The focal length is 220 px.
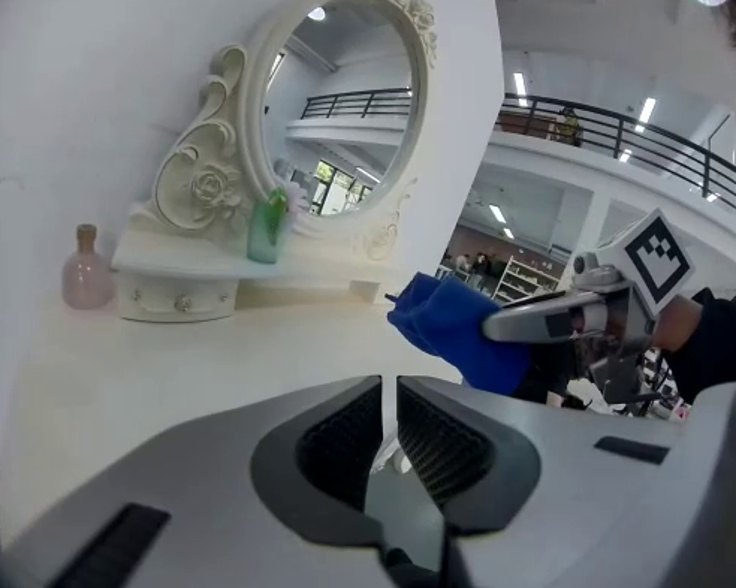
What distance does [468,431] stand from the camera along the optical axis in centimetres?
6.4

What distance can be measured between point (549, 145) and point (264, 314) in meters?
3.412

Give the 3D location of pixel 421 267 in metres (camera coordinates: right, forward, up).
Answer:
(0.253, 1.052, 0.127)

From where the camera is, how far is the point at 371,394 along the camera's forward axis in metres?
0.100

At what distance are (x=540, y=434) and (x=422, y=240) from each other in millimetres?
942

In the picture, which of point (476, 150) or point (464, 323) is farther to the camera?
point (476, 150)

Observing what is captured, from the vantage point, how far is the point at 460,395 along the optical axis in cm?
8.5

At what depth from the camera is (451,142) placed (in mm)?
721

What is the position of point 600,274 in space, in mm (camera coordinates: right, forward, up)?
(186, 127, 9)

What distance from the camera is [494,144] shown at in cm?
241.3

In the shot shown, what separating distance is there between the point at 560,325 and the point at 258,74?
0.527 meters

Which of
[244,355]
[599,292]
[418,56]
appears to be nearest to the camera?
[599,292]

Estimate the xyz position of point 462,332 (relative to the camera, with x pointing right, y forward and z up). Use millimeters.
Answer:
(87, 199, -38)

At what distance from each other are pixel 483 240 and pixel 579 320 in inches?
219.60

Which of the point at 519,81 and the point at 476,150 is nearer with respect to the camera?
the point at 476,150

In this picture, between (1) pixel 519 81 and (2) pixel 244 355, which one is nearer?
(2) pixel 244 355

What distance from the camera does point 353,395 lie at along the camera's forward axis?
9.1 cm

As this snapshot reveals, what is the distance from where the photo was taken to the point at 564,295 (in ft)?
0.528

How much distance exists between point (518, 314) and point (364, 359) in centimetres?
30.3

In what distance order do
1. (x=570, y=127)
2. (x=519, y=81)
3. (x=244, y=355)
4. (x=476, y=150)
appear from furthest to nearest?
(x=519, y=81), (x=570, y=127), (x=476, y=150), (x=244, y=355)

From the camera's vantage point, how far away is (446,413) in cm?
7.5

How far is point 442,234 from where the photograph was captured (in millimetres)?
1057

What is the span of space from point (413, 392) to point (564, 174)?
3301mm
